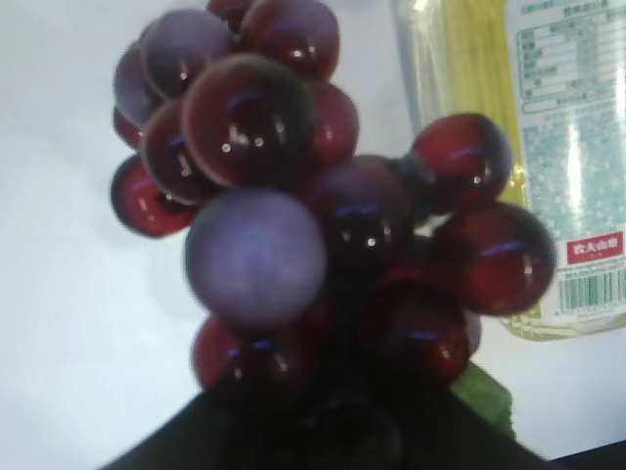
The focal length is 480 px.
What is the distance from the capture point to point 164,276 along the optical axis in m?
0.23

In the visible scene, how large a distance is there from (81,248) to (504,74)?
7.66 inches

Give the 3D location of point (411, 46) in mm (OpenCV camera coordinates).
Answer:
(40, -70, 196)

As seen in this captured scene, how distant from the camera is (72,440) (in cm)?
27.2

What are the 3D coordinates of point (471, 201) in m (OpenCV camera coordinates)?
(0.031, -0.003, 0.093)

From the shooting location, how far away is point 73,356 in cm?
25.1

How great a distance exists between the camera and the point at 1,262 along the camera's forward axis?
0.759 feet

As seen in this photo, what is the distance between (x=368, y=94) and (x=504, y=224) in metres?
0.13

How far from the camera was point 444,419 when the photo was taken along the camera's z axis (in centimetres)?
7.4

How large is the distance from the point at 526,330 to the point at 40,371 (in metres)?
0.24

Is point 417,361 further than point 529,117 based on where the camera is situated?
No

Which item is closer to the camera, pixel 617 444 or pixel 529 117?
pixel 529 117

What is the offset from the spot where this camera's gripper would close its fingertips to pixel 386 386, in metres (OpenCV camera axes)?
(0.011, -0.002, -0.036)

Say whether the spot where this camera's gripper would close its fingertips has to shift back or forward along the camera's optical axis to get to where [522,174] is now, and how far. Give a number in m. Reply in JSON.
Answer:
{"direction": "forward", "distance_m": 0.034}

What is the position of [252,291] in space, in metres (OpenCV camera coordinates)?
(-0.009, 0.011, 0.070)

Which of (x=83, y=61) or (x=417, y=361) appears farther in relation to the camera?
(x=83, y=61)

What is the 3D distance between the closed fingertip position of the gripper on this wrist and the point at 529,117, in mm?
93

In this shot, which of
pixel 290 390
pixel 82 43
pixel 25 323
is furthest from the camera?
pixel 25 323

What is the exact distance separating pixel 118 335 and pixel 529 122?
0.21m

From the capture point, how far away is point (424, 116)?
206 millimetres

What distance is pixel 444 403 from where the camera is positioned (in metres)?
0.08

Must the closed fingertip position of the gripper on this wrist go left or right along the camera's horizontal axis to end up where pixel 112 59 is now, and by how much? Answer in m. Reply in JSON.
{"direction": "left", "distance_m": 0.084}

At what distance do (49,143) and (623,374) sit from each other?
305mm

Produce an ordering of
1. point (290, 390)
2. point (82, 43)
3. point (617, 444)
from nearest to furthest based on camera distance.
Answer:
point (290, 390)
point (82, 43)
point (617, 444)

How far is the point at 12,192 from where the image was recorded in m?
0.22

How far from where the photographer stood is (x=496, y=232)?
8.7 cm

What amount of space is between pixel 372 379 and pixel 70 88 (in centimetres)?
18.0
